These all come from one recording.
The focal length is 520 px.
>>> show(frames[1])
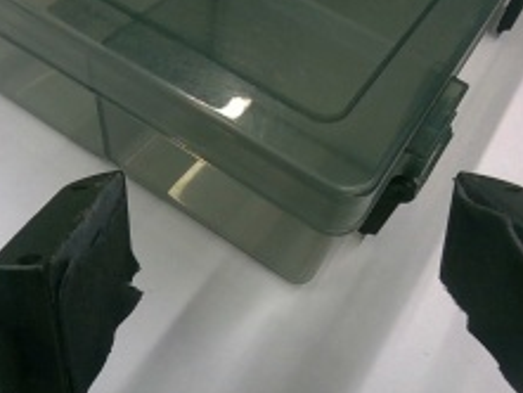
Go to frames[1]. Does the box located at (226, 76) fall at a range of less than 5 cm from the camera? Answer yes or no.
No.
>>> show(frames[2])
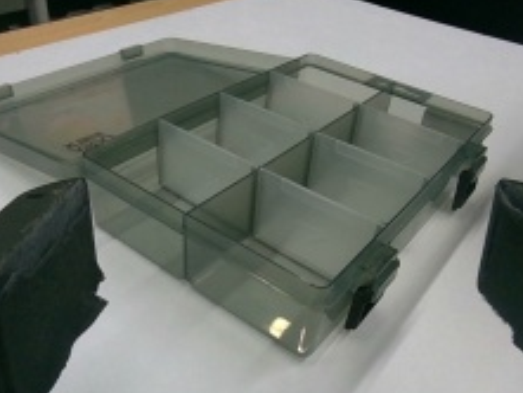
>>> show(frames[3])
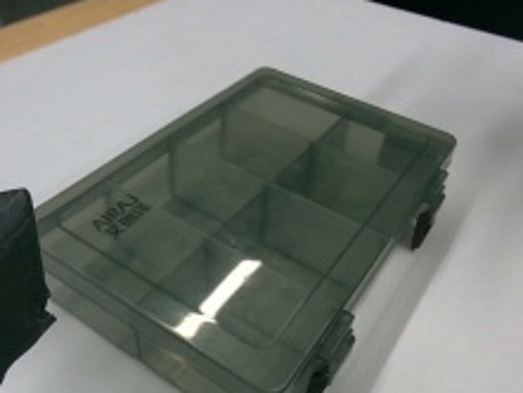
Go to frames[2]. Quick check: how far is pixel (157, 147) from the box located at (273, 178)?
7.3 cm.
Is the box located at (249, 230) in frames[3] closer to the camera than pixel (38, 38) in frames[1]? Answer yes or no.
No.
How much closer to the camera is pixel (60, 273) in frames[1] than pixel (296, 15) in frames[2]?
51.1 cm.
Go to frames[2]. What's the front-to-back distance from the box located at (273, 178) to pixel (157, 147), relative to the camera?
3.9 cm.
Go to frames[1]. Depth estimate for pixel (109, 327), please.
8.7 cm.
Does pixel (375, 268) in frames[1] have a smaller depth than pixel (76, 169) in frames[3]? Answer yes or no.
Yes.
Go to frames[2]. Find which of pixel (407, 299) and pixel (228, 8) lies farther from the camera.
Pixel (228, 8).
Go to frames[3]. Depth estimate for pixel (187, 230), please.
22.4 cm.
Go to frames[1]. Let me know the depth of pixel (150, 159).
12.9 cm.
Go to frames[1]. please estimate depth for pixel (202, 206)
13.1 cm.
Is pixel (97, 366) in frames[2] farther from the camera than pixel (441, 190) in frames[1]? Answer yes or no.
Yes.
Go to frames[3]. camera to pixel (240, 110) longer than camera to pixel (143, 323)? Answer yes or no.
Yes.
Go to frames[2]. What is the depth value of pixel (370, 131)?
30.1 cm.
